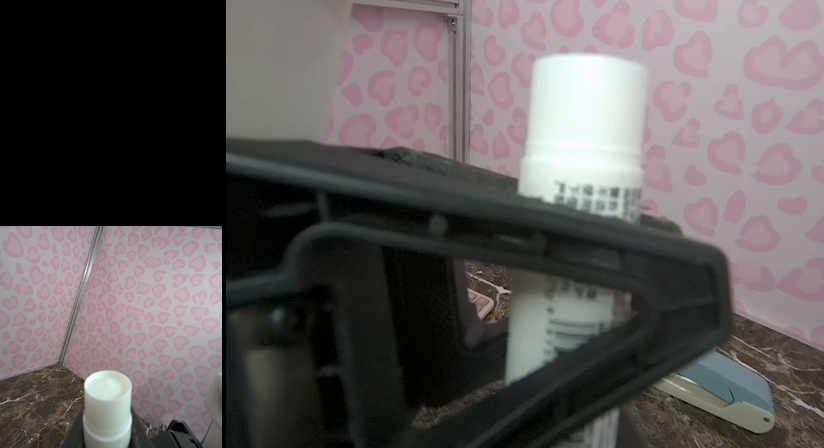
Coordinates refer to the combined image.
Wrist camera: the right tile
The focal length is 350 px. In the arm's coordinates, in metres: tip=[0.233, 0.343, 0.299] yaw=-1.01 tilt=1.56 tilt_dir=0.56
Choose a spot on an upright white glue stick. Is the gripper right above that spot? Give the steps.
Upright white glue stick: at (583, 133)
Spot straight below the gripper: (549, 388)
Error right in the image ≈ 0.001 m
Error up in the image ≈ -0.002 m
Image right, in the arm's axes = (cos(yaw), sin(yaw)) = (cos(-1.01), sin(-1.01)) = (0.532, -0.847)
Image up, in the arm's axes = (-sin(yaw), cos(yaw)) = (0.847, 0.532)
Move = error right * image right + error up * image up = 0.001 * (0.532, -0.847) + (-0.002) * (0.847, 0.532) = (-0.001, -0.002) m
New position = tip + move = (0.233, 0.343) + (-0.001, -0.002) = (0.232, 0.341) m
Length of the move = sqrt((-0.001)^2 + (-0.002)^2) = 0.002 m
Lined up (within 0.02 m)? 0.002 < 0.02, so yes
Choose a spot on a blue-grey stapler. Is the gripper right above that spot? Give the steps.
Blue-grey stapler: at (722, 395)
Spot straight below the gripper: (549, 388)
Error right in the image ≈ 0.226 m
Error up in the image ≈ 0.200 m
Image right, in the arm's axes = (cos(yaw), sin(yaw)) = (cos(-1.01), sin(-1.01)) = (0.532, -0.847)
Image up, in the arm's axes = (-sin(yaw), cos(yaw)) = (0.847, 0.532)
Move = error right * image right + error up * image up = 0.226 * (0.532, -0.847) + 0.200 * (0.847, 0.532) = (0.290, -0.085) m
New position = tip + move = (0.233, 0.343) + (0.290, -0.085) = (0.523, 0.258) m
Length of the move = sqrt(0.290^2 + (-0.085)^2) = 0.302 m
Lined up (within 0.02 m)? 0.302 >= 0.02, so no
